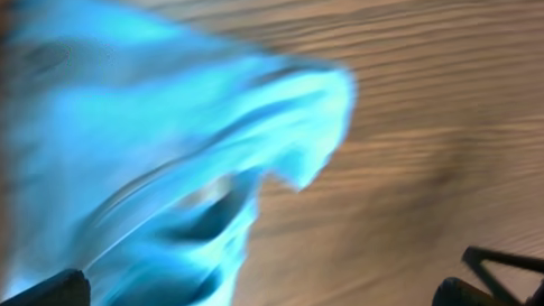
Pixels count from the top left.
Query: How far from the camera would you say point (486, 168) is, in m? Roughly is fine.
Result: approximately 0.40 meters
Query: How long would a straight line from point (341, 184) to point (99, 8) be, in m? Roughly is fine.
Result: approximately 0.23 meters
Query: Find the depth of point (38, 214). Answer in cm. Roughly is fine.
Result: approximately 23 centimeters
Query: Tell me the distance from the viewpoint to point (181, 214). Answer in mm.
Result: approximately 224 millimeters
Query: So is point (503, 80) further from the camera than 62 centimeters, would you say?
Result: no
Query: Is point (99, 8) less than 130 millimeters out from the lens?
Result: no
